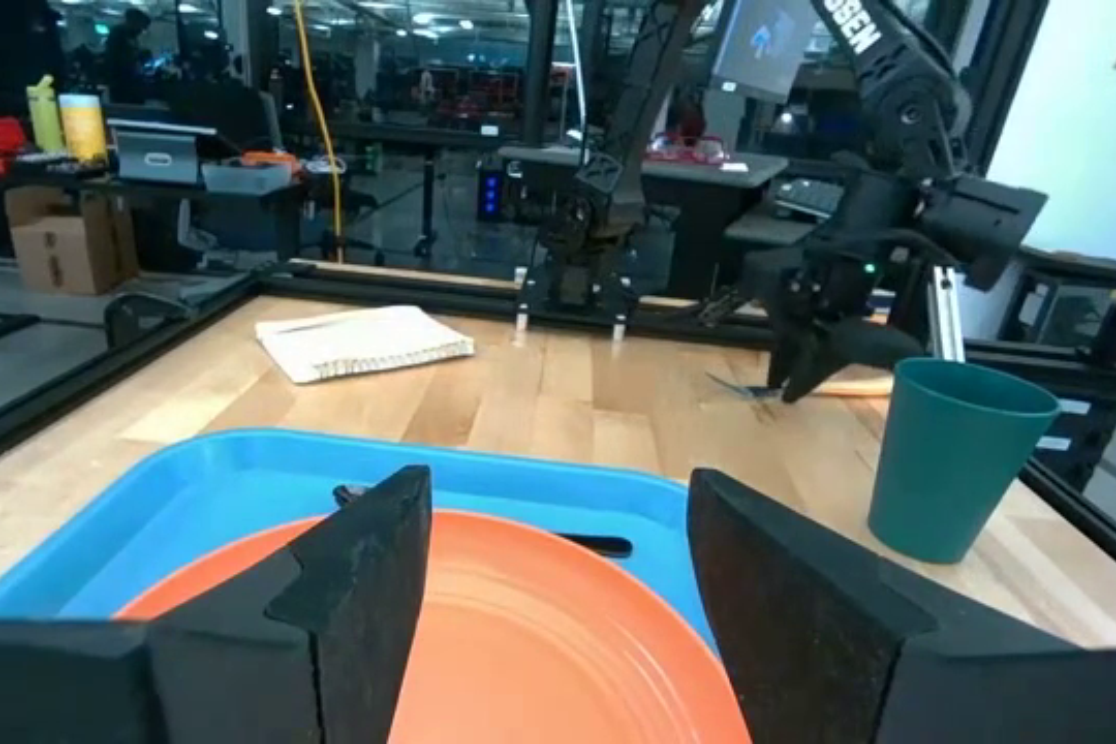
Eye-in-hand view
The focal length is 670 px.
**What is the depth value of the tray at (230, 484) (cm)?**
41.9

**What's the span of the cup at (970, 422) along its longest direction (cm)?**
12.5

